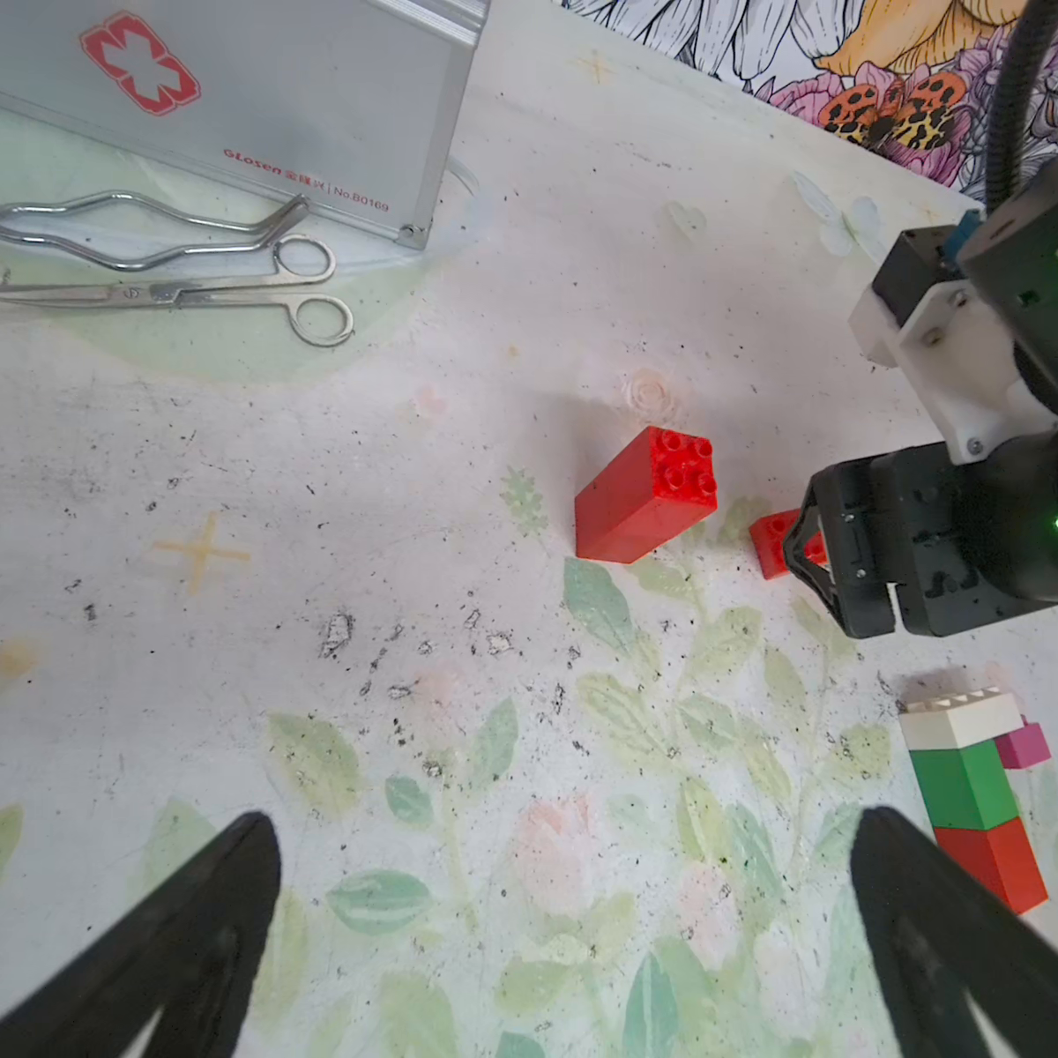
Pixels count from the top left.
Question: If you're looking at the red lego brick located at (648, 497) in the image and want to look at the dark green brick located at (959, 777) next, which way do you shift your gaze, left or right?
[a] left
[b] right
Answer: [b] right

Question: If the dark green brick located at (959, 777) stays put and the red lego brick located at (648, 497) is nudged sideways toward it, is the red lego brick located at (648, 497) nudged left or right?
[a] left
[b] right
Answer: [b] right

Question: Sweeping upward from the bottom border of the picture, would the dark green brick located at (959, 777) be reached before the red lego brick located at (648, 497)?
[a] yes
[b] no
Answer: [a] yes

